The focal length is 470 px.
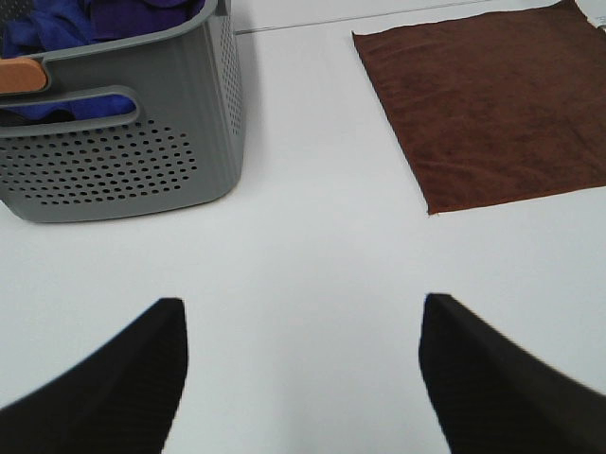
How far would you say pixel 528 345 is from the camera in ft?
1.20

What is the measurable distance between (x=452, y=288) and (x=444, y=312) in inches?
12.44

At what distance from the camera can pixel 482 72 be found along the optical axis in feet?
1.91

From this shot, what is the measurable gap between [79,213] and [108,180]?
63 millimetres

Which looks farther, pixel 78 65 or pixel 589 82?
pixel 589 82

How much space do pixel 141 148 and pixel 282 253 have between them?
154 millimetres

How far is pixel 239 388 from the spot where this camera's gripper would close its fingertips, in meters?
0.27

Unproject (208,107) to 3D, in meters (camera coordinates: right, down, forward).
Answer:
(-0.077, -0.082, 0.389)

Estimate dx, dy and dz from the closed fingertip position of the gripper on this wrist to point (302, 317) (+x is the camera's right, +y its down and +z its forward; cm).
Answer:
(0.1, 6.1, 27.1)

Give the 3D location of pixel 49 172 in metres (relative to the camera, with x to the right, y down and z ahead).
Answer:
(-0.215, -0.029, 0.403)

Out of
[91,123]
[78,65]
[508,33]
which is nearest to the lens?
[78,65]

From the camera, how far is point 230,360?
372 millimetres

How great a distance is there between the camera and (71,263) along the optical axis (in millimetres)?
440

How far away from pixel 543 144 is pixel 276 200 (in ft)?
0.96

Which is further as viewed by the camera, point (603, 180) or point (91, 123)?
point (603, 180)

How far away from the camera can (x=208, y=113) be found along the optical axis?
393 mm

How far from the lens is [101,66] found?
326 mm

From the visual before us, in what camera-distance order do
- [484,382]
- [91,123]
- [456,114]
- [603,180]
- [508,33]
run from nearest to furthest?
[484,382] < [91,123] < [603,180] < [456,114] < [508,33]

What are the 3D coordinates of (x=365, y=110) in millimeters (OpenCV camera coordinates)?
(77, -115, 556)

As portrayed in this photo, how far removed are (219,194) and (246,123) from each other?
4.80 inches

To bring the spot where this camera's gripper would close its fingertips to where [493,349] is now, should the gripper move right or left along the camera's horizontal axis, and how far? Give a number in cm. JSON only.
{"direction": "right", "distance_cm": 3.6}

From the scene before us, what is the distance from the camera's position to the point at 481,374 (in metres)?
0.09

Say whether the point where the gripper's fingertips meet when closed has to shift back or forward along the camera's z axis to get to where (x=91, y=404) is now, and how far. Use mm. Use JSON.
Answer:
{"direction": "back", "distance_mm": 49}

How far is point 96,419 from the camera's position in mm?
71

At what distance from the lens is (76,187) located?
0.42 metres

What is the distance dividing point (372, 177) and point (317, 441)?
0.26 m

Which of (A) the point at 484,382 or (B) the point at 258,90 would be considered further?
(B) the point at 258,90
